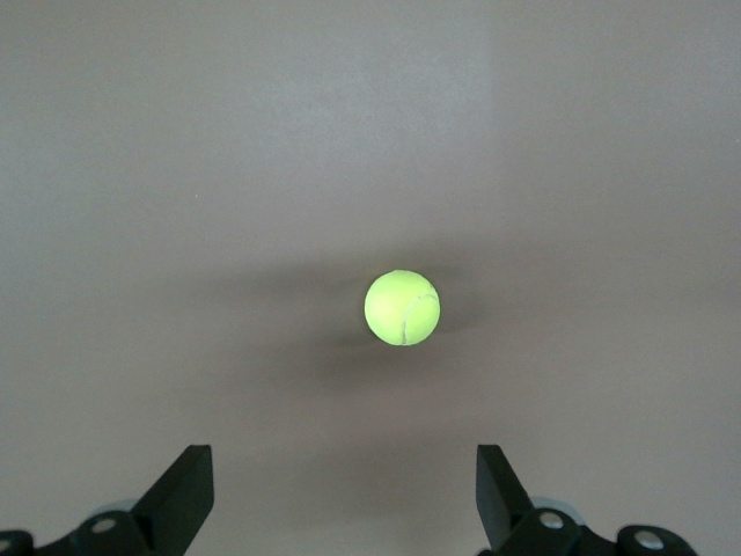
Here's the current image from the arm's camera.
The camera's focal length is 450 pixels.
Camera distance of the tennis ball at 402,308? 0.37 m
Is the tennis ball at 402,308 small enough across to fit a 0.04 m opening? Nope
